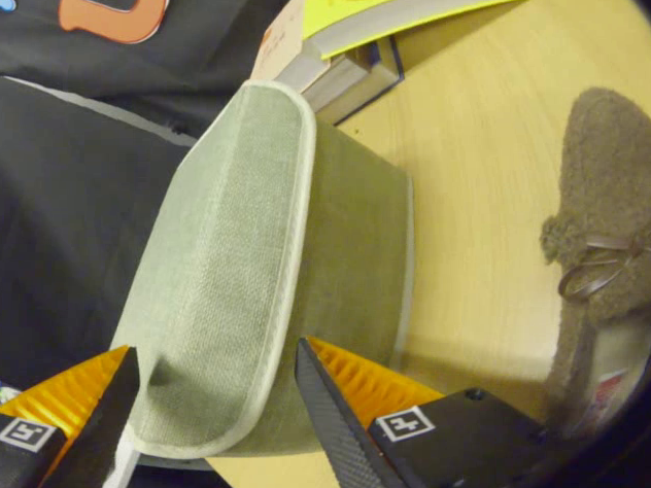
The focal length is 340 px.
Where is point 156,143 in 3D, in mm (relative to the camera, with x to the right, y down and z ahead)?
(-492, -347, 872)

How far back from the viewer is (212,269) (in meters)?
0.144

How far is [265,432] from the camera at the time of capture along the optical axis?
0.148 meters

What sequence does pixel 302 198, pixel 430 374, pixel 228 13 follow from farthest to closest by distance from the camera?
1. pixel 228 13
2. pixel 430 374
3. pixel 302 198

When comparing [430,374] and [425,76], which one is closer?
[430,374]

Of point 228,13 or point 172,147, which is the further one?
point 172,147

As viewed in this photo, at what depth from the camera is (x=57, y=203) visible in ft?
2.338

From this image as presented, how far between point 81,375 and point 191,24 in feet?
2.452

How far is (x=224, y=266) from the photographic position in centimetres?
14.7

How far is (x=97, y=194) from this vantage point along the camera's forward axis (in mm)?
778

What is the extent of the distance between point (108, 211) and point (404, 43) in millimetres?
868

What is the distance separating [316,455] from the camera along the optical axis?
24.1 cm

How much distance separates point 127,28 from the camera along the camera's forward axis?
1.676ft

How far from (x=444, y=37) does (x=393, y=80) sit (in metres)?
0.096

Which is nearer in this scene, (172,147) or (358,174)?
(358,174)

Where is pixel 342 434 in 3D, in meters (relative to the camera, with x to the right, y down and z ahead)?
(0.011, 0.066, 0.088)

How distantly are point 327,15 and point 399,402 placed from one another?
1.291 ft

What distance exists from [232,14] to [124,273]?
823 mm

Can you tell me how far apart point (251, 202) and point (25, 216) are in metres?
0.926

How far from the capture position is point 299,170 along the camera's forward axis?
0.180 metres

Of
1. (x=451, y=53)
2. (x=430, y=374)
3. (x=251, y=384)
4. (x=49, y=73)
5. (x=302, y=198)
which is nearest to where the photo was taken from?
(x=251, y=384)

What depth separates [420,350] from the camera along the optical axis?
0.223 meters

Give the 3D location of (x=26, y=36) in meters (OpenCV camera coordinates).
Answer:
(-0.734, -0.647, 0.455)
